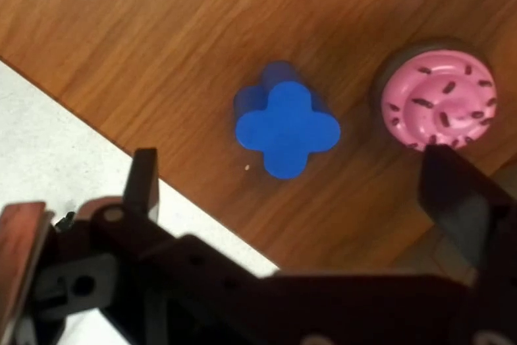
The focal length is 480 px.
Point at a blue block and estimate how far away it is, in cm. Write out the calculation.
Pixel: (288, 126)
Edge pixels: (252, 150), (314, 92)
Apparent span = √((314 − 252)² + (150 − 92)²) = 85 px
Real span ≈ 3.5 cm
Distance from the camera = focal length × real span ÷ apparent span = 480 × 3.5 ÷ 85 = 19.8 cm
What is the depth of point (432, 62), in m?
0.187
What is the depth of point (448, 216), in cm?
14.4
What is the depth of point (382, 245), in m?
0.260
